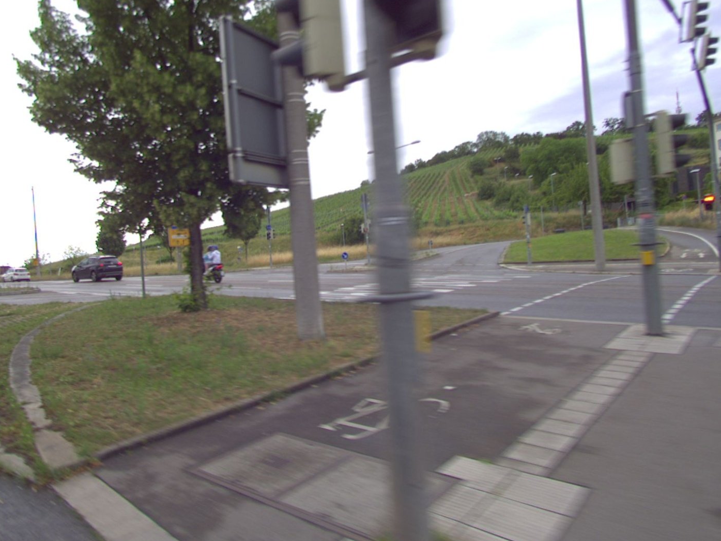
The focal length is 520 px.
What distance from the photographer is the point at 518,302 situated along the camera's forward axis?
450 inches

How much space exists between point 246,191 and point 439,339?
4921 mm

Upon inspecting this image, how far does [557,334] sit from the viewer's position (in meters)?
7.61

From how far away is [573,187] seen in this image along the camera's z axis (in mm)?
66740

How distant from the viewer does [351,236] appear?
71777 millimetres

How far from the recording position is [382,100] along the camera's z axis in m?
2.34

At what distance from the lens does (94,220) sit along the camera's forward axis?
9.98 meters

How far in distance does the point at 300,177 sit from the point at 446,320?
11.0ft

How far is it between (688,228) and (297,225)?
38414mm

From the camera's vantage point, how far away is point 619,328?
7894 mm

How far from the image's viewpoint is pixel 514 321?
8726mm

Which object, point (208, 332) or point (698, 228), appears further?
point (698, 228)

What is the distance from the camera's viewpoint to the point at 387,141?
7.64ft

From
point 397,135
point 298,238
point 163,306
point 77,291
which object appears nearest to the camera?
point 397,135

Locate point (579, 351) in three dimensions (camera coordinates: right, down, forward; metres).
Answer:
(2.60, 0.95, 6.52)

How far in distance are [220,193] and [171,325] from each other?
2.53m

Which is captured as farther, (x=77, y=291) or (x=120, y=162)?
(x=77, y=291)

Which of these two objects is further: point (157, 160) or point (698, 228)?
point (698, 228)

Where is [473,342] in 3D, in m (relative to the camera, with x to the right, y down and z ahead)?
(1.54, 0.97, 7.38)

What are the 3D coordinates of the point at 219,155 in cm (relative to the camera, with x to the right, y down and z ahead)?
(-280, -221, 992)

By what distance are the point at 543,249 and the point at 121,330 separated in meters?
31.0

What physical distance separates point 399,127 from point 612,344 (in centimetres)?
568

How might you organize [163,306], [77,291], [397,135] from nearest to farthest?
[397,135], [163,306], [77,291]
